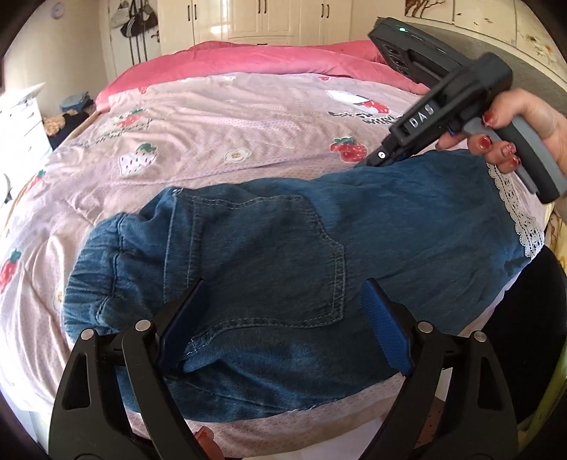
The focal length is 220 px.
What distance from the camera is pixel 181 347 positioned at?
70 millimetres

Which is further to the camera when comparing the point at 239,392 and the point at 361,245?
the point at 361,245

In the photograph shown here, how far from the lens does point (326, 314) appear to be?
0.12m

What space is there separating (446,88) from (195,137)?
1.032 feet

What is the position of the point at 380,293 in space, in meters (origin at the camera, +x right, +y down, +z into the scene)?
(0.046, 0.033, 0.094)

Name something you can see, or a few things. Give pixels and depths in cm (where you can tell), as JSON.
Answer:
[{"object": "pink blanket", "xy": [247, 57], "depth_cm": 56.6}, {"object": "pink strawberry-print cover", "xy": [226, 117], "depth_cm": 33.4}, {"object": "white lace hem", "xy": [513, 201]}, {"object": "white dresser", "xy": [21, 117]}]

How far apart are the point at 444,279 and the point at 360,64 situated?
0.86 meters

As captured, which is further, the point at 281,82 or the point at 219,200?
the point at 281,82

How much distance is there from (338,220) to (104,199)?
0.865 ft

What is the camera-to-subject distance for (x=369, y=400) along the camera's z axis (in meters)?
0.11

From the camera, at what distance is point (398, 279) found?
13.1 cm

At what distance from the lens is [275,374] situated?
0.299 ft

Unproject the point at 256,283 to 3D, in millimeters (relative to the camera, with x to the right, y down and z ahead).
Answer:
(-15, 34, 122)

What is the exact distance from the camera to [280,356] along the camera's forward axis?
94 millimetres

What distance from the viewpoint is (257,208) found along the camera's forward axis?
0.480ft

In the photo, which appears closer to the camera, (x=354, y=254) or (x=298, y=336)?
(x=298, y=336)

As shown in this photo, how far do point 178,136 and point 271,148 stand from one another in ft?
0.51

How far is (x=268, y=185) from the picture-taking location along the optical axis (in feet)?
0.54
